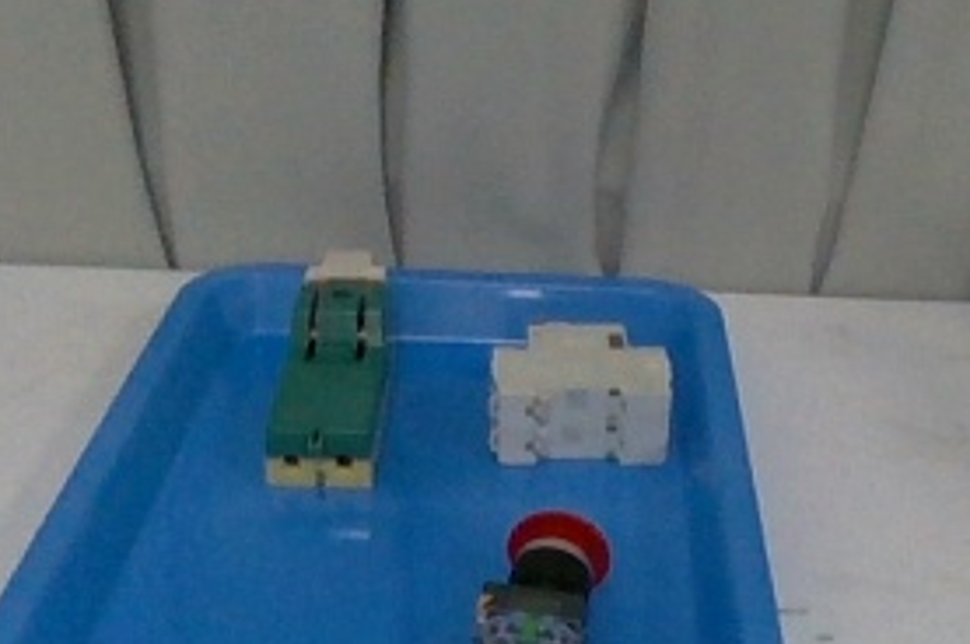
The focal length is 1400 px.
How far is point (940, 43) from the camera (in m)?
0.664
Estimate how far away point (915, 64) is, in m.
0.671
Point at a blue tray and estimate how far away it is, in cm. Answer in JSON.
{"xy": [159, 579], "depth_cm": 52.7}
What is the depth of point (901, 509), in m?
0.585
